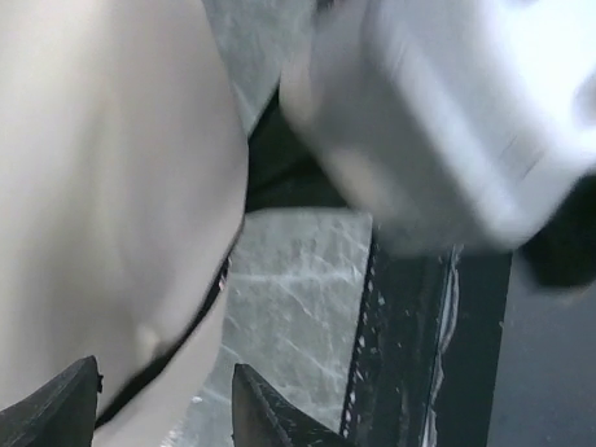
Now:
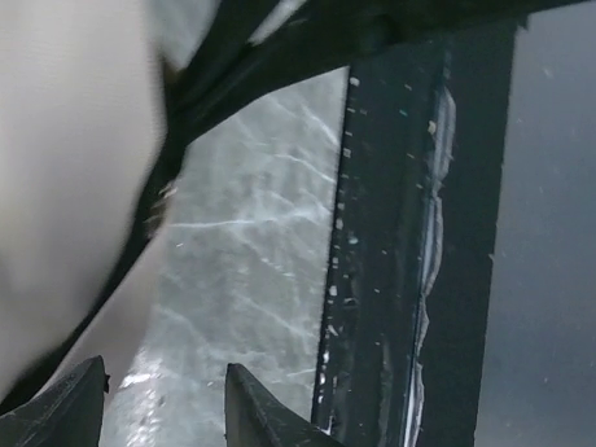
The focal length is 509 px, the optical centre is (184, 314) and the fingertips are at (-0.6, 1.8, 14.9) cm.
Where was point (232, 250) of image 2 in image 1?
[279, 300]
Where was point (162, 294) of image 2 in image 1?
[223, 333]
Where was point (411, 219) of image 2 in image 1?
[432, 288]
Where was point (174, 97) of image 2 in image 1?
[251, 181]
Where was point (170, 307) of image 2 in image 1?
[226, 343]
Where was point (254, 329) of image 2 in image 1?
[293, 367]
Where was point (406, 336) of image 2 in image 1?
[422, 386]
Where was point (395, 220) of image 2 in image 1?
[418, 288]
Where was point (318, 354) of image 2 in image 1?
[345, 394]
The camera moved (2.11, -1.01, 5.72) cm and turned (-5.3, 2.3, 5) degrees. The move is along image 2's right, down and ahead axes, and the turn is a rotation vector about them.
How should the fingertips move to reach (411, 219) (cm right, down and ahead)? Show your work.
Same point in image 1: (432, 288)
Lens distortion: small
With the camera's turn undone = (432, 288) rotated by (5.3, -2.3, -5) degrees = (405, 221)
Parallax in x = 405 - 411 = -6 px, too small to triangulate
Estimated depth ≈ 30.6 cm
Right of the camera = (x - centre x) * depth / focal length = (411 - 184) * 30.6 / 509 = 13.6 cm
Down from the camera = (y - centre y) * depth / focal length = (219 - 314) * 30.6 / 509 = -5.7 cm
Offset = (right, down, depth) - fingertips = (13.6, -5.7, 30.6) - (-0.6, 1.8, 14.9) = (14.2, -7.5, 15.7) cm
Between the fingers? no
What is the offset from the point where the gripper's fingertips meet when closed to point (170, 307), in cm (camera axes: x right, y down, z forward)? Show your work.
Same point in image 1: (226, 343)
Lens distortion: small
With the camera's turn undone = (226, 343) rotated by (5.3, -2.3, -5) degrees = (206, 293)
Parallax in x = 206 - 170 = 36 px
Pixels from centre = 206 - 184 = 22 px
Depth = (focal length * move right - pixels from centre * move ahead) / parallax = (509 * 2.11 - 22 * 5.72) / 36 = (1073.99 - 125.84) / 36 = 948.15 / 36 = 26.3 cm
Right of the camera = (x - centre x) * depth / focal length = (170 - 184) * 26.3 / 509 = -0.7 cm
Down from the camera = (y - centre y) * depth / focal length = (307 - 314) * 26.3 / 509 = -0.4 cm
Offset = (right, down, depth) - fingertips = (-0.7, -0.4, 26.3) - (-0.6, 1.8, 14.9) = (-0.1, -2.2, 11.4) cm
Between the fingers? no
